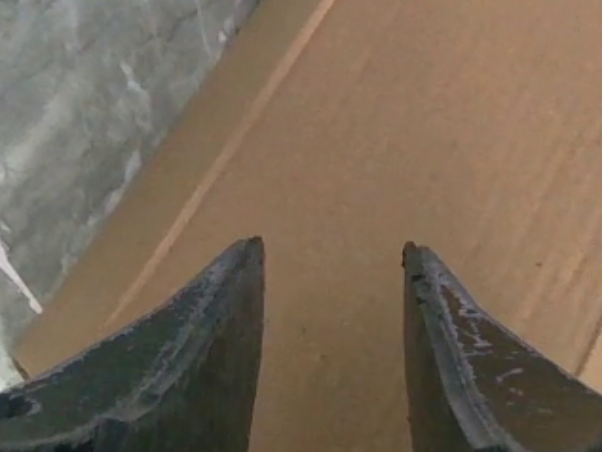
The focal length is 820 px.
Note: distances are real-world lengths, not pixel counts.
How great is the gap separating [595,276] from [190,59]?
0.129 metres

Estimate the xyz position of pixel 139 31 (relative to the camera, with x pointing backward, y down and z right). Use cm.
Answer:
(-22.5, -5.3, -4.4)

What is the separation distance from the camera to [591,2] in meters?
0.181

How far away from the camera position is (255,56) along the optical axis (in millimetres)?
215

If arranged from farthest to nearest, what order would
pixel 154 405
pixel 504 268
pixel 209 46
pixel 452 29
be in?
1. pixel 209 46
2. pixel 452 29
3. pixel 504 268
4. pixel 154 405

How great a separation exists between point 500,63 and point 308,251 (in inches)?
2.41

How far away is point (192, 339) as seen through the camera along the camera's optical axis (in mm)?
99

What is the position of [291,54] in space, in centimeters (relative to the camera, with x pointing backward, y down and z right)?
(-20.0, -4.2, -0.2)

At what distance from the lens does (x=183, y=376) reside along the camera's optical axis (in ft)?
0.289

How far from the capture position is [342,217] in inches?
7.24

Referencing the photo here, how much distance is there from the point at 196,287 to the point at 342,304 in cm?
6.2

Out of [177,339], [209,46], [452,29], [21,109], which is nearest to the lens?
[177,339]

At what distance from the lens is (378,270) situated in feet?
0.579

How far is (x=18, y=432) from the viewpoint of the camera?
0.231 ft

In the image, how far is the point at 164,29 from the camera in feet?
0.750

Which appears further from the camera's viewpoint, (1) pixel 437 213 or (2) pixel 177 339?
(1) pixel 437 213

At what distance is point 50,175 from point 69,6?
1.73 inches

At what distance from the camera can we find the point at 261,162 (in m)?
0.194

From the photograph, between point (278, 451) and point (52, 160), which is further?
point (52, 160)

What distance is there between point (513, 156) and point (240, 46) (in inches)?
3.57

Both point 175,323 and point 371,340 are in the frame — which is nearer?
point 175,323

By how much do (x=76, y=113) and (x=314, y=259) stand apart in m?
0.081

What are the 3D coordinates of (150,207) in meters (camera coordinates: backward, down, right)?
(-0.211, -0.005, -0.037)
